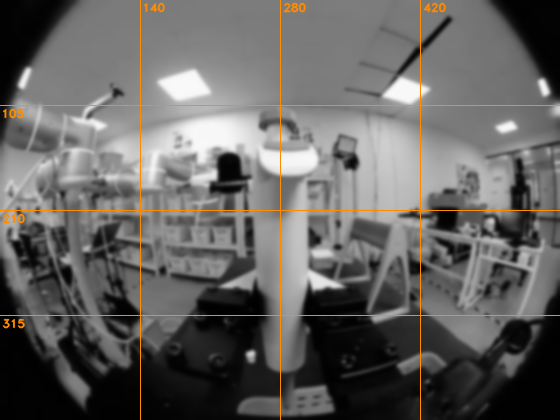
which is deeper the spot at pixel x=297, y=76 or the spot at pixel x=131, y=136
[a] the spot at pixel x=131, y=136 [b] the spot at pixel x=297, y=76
a
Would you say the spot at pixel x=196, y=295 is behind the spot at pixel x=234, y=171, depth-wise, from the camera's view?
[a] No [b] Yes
b
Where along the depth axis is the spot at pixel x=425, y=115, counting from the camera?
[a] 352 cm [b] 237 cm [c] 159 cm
b
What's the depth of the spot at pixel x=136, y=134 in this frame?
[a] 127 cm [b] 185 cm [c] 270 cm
c
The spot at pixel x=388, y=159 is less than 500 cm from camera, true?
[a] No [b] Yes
b
